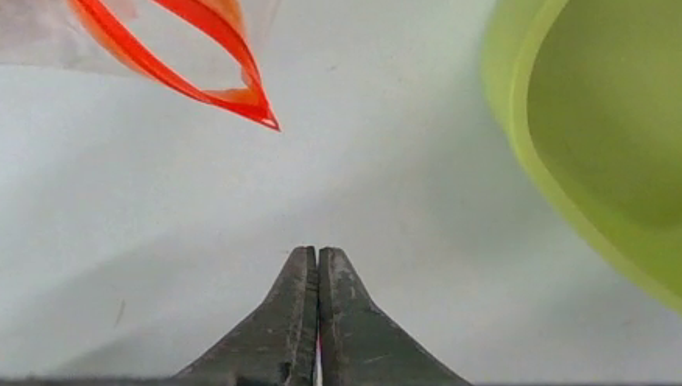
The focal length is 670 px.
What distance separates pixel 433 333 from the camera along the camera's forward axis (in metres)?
0.427

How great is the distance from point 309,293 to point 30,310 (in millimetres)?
281

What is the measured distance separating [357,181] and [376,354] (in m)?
0.287

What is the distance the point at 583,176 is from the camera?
0.415m

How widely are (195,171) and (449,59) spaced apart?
0.483ft

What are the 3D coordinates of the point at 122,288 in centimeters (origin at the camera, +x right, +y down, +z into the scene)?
(-11.5, 5.0, 35.0)

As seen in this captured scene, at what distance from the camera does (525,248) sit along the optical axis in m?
0.425

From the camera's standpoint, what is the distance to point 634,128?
41.5 cm

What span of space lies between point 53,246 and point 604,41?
0.320 meters

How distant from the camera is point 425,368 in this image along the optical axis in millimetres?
82

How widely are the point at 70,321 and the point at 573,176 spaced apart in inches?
11.84

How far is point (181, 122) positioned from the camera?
327 millimetres

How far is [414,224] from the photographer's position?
392mm

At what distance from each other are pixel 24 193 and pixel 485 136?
0.809ft

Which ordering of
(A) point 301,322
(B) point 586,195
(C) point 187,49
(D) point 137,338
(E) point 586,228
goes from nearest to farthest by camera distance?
(A) point 301,322, (C) point 187,49, (E) point 586,228, (D) point 137,338, (B) point 586,195

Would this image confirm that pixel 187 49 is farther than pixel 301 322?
Yes

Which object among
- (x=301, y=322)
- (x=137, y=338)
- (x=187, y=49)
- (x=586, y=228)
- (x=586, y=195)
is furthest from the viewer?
(x=586, y=195)

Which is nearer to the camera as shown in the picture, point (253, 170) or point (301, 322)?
point (301, 322)

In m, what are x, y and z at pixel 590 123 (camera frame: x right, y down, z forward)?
(0.149, -0.041, 0.403)

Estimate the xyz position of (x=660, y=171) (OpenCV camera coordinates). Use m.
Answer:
(0.205, -0.014, 0.434)

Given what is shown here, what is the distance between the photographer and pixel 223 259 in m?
0.362

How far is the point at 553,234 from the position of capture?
16.83 inches

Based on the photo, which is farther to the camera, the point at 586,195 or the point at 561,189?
the point at 586,195
